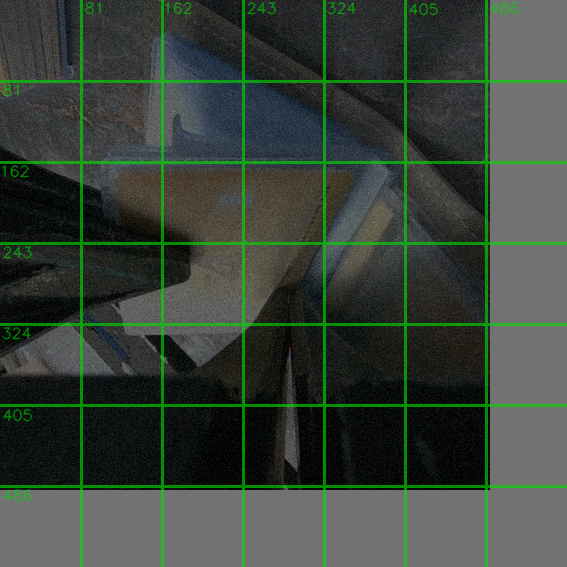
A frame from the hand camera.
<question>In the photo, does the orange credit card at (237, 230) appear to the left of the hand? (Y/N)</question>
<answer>Y.</answer>
